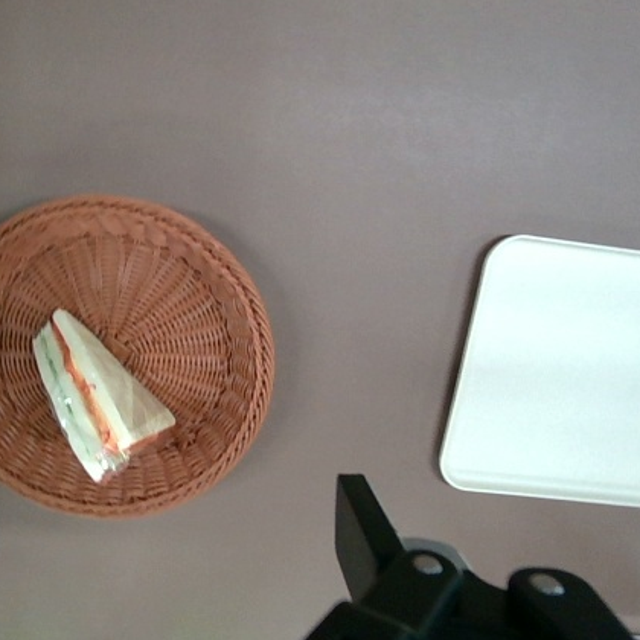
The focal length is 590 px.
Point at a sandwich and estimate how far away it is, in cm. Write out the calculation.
Location: (96, 396)
Edges: (59, 422), (119, 362)
Span in pixels = √((119 - 59)² + (422 - 362)²) = 85 px
Actual span ≈ 7.1 cm
Distance = focal length · actual span / span in pixels = 590 · 7.1 / 85 = 49.3 cm
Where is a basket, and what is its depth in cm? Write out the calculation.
Location: (183, 326)
Edges: (102, 197), (102, 515)
Span in pixels = 515 - 197 = 318 px
Actual span ≈ 28.8 cm
Distance = focal length · actual span / span in pixels = 590 · 28.8 / 318 = 53.4 cm
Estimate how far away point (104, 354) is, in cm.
51.4
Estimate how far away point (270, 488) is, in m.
0.604
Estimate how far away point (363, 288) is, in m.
0.561
